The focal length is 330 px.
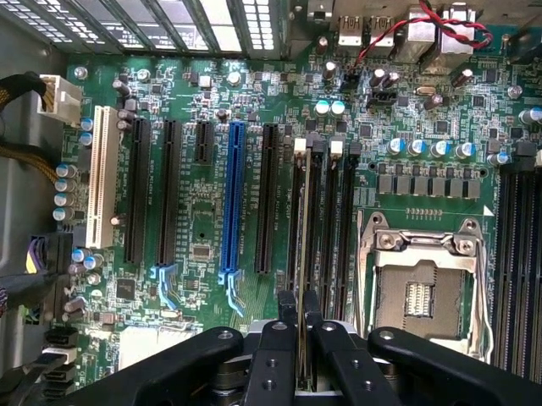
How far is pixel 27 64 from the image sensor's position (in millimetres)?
193

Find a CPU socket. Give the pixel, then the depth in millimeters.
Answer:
(420, 292), 198 millimeters

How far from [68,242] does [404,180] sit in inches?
8.24

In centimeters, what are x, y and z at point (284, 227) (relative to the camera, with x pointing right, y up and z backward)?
(0.8, -1.3, -20.4)

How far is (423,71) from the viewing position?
0.20m

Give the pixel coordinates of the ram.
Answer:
(301, 246)

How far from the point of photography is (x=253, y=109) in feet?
0.68

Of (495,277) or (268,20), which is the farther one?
(495,277)

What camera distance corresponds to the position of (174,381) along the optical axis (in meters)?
0.08

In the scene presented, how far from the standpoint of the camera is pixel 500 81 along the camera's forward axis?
0.652 feet

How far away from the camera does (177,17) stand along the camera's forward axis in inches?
6.63

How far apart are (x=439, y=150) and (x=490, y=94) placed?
50 mm

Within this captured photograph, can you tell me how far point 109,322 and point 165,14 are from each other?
0.597 ft

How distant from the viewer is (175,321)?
209 millimetres

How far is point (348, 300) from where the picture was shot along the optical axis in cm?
20.0

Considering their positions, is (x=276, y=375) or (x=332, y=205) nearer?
(x=276, y=375)

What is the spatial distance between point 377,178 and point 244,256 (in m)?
0.09

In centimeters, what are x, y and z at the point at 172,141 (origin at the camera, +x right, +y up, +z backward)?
(-5.9, 3.9, -19.9)

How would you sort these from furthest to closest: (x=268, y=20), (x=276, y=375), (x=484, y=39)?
(x=484, y=39) > (x=268, y=20) > (x=276, y=375)
